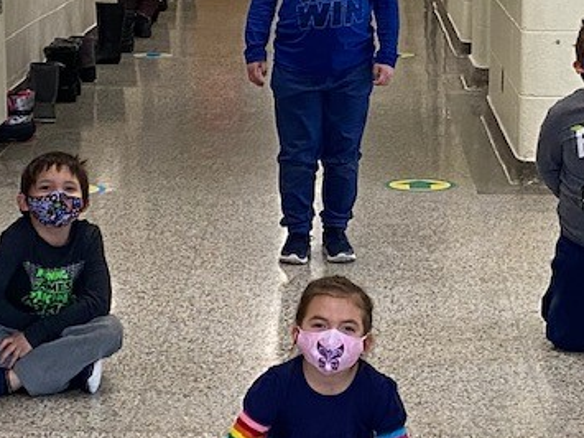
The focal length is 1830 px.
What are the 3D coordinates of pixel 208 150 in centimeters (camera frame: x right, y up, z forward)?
(-36, 29, 779)

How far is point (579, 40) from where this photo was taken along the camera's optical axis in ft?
15.3

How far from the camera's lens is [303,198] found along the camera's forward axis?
19.1ft

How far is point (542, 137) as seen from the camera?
477 centimetres

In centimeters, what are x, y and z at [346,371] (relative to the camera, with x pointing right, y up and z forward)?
(10, -28, 336)

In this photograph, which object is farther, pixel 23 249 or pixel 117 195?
pixel 117 195

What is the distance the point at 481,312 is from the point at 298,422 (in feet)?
6.21

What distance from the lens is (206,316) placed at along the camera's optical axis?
5129 millimetres

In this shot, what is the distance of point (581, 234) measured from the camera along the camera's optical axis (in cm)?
468

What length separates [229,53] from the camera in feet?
37.0

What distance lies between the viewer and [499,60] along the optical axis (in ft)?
26.6

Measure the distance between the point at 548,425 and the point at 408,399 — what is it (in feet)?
1.21

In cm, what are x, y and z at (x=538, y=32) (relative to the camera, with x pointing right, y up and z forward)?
(92, 70, 683)

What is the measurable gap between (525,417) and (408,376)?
42 cm

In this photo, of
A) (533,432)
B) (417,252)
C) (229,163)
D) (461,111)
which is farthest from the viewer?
(461,111)

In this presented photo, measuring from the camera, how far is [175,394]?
14.5 feet

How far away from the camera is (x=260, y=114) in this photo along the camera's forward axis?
8788mm

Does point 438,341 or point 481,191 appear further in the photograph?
point 481,191

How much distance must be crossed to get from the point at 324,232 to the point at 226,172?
149 cm

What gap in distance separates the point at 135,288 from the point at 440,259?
102cm

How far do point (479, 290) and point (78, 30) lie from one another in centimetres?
577

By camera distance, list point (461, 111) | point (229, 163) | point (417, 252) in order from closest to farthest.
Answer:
1. point (417, 252)
2. point (229, 163)
3. point (461, 111)

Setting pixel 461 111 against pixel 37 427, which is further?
pixel 461 111
